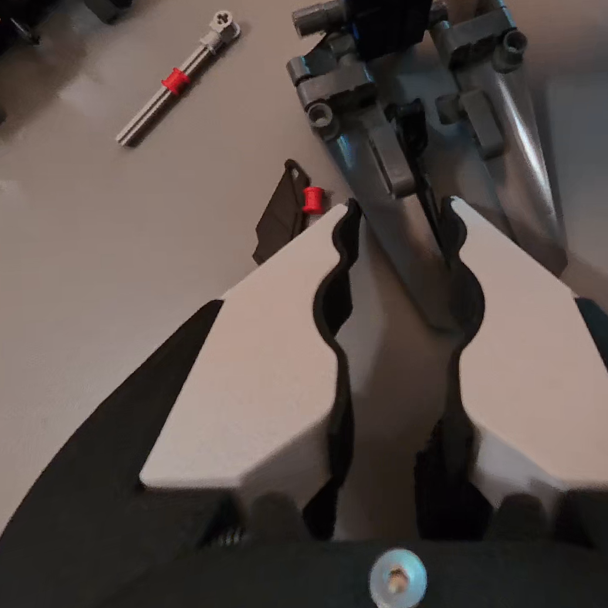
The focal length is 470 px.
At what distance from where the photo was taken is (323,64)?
0.15 meters

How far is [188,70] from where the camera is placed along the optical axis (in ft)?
0.59

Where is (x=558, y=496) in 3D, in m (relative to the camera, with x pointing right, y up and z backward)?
(0.033, -0.025, -0.059)

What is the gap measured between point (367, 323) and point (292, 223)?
0.04 meters

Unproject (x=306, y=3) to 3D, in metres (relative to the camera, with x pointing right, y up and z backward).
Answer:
(0.001, 0.117, -0.176)

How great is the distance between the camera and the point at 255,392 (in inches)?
3.13

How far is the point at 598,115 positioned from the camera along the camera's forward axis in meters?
0.14

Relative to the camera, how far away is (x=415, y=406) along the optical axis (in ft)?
0.48

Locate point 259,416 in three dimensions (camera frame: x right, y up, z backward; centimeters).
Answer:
(-0.6, -1.6, -7.6)

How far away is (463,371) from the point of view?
0.08 m

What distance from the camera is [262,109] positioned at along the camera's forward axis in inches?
6.92

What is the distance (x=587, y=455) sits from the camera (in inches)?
2.41

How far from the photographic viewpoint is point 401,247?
0.468 feet

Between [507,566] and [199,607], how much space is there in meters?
0.03
